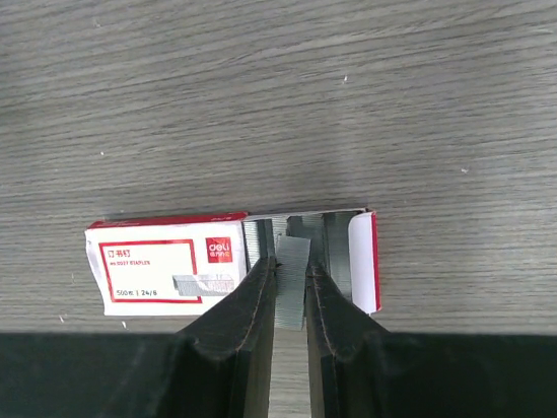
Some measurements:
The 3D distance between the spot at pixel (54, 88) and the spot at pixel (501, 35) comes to 175 millimeters.
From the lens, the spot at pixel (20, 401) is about 31 millimeters away.
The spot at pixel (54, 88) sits 175 millimeters from the camera.
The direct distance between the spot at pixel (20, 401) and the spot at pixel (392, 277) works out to 135 millimeters.
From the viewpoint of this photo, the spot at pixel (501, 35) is 127 millimeters away.
